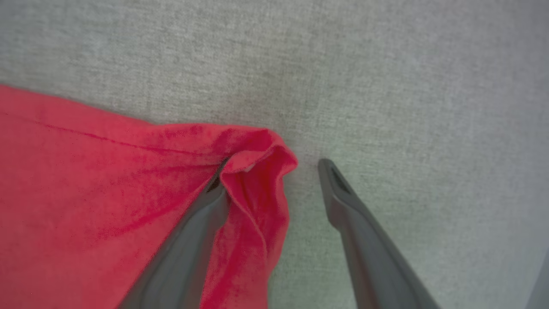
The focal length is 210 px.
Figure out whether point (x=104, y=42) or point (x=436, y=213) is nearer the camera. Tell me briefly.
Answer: Point (x=104, y=42).
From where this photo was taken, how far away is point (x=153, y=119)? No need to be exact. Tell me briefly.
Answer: Approximately 0.09 meters.
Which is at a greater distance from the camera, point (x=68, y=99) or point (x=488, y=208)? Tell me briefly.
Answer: Point (x=488, y=208) is more distant.
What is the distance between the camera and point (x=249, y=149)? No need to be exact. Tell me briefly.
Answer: I'd say 0.09 meters.
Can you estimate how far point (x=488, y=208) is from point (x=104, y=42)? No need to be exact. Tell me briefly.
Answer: Roughly 0.23 meters in a straight line.
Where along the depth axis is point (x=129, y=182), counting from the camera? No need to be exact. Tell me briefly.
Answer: Its depth is about 0.09 meters.
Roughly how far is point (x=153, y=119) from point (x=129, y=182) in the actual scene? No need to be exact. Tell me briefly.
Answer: Straight line: 0.03 meters.
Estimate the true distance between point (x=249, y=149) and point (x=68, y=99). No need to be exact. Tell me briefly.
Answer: Best guess: 0.08 meters.
